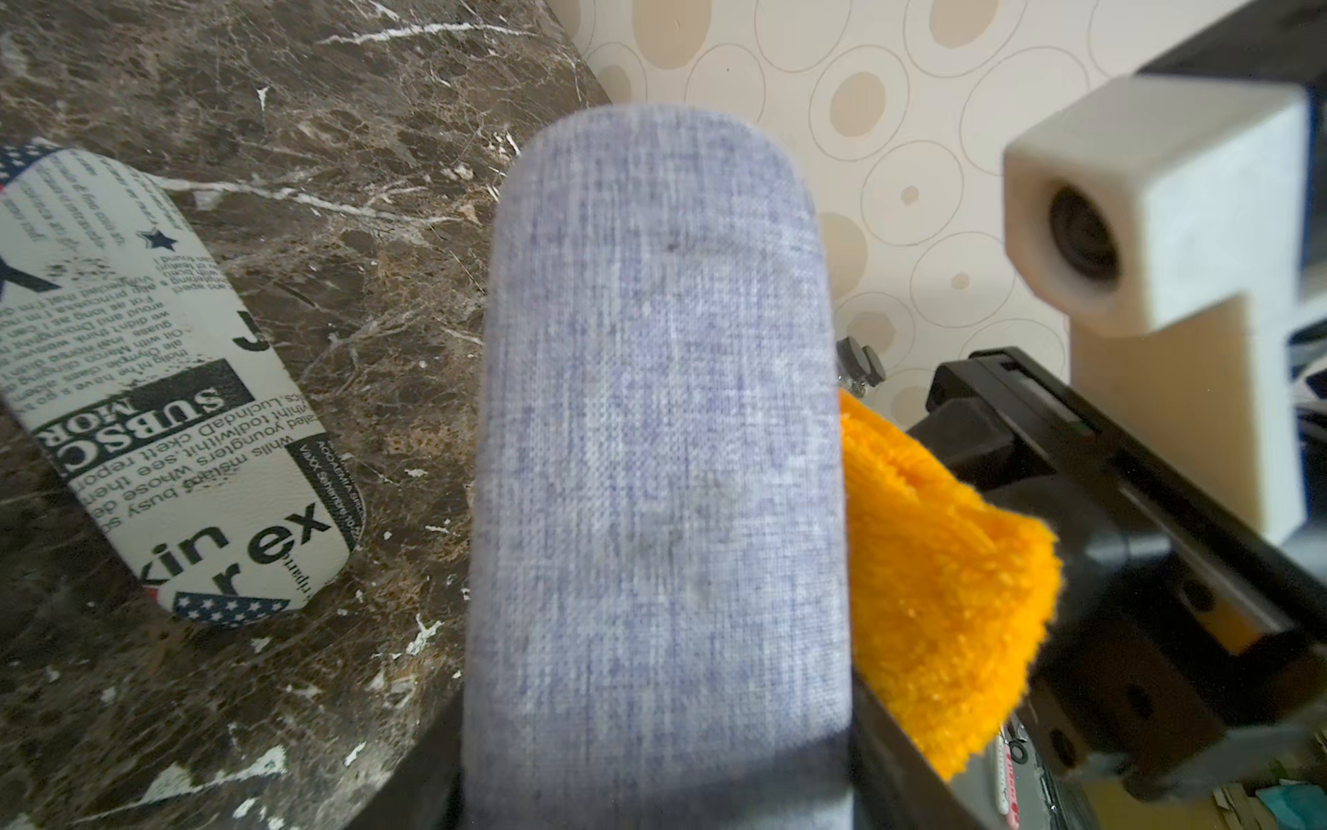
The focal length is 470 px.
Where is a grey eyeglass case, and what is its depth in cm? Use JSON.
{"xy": [658, 430], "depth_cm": 6.9}
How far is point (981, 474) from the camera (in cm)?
12.3
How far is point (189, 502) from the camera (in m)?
0.137
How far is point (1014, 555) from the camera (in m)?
0.080
